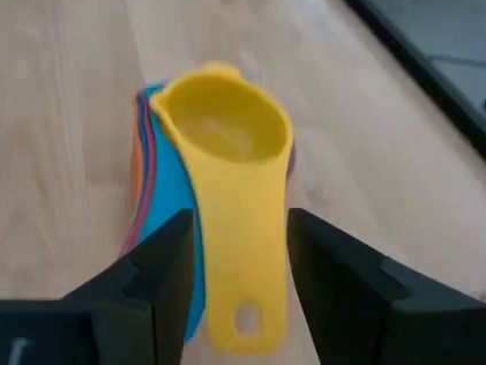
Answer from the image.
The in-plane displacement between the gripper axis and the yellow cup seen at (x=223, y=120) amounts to 0.000 m to the left and 0.005 m up.
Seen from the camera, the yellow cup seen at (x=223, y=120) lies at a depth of 0.199 m.
